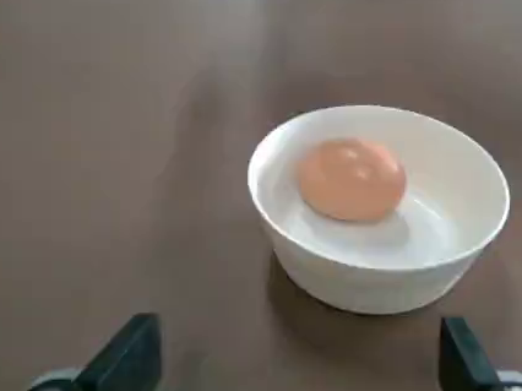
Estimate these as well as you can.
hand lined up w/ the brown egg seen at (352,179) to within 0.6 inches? no
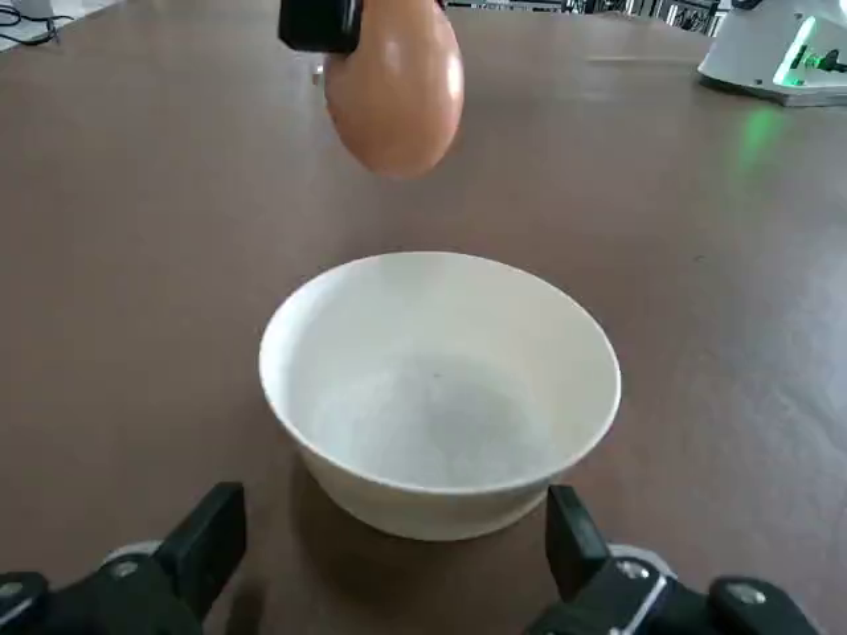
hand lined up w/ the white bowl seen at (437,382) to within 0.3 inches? no
